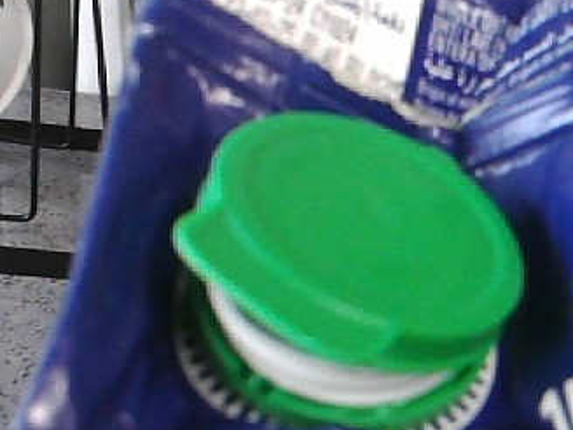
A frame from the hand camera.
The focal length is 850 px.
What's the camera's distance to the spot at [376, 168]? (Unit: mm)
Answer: 80
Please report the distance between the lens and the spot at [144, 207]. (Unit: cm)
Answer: 7.4
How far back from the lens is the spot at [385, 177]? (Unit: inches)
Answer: 3.1
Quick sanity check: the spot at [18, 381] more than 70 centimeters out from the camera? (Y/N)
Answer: N.
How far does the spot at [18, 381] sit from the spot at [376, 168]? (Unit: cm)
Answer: 28.3
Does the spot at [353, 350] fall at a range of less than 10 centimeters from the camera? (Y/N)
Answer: Y.
